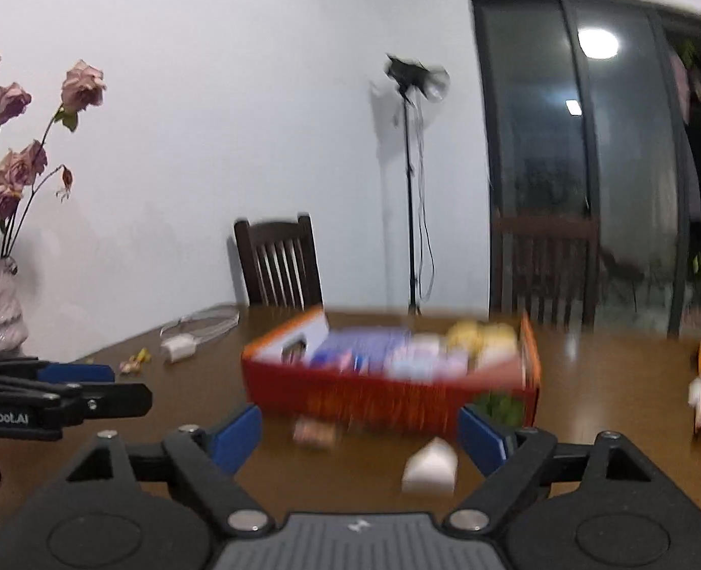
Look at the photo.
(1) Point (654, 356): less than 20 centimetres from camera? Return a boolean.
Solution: False
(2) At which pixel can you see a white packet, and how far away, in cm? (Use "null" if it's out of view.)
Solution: (430, 470), 28 centimetres
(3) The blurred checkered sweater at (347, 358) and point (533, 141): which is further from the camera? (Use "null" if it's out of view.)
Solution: null
